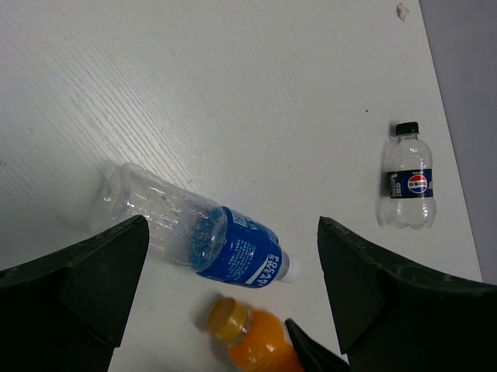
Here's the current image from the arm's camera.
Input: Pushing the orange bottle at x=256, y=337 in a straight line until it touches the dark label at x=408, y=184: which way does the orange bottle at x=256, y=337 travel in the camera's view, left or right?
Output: right
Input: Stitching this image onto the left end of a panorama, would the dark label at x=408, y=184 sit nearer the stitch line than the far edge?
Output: yes
